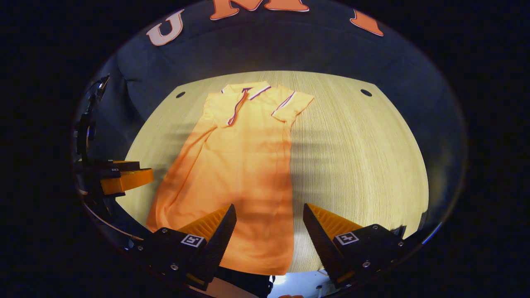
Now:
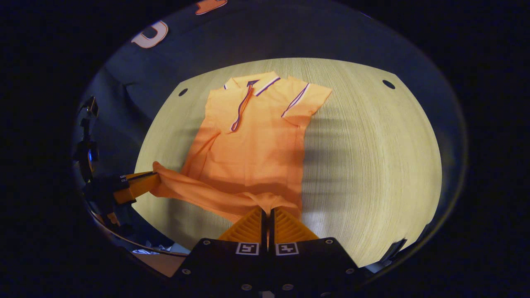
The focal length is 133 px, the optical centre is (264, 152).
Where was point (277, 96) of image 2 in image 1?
[268, 100]
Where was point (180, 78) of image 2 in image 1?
[179, 82]
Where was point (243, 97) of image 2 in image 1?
[238, 99]
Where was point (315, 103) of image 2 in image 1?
[300, 106]
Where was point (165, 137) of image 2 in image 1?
[160, 132]
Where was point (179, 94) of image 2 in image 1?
[177, 96]
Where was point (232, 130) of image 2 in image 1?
[229, 125]
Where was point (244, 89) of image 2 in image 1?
[239, 93]
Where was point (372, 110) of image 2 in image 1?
[349, 112]
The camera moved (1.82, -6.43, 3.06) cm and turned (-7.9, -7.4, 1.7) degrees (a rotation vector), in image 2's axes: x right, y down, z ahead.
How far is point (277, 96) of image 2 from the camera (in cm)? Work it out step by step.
In image 1: (268, 100)
Lens distortion: too large to triangulate
Depth by eye ≈ 30.6 cm
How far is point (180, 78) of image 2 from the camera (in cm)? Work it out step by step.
In image 1: (179, 82)
Lens distortion: too large to triangulate
Depth by eye ≈ 49.0 cm
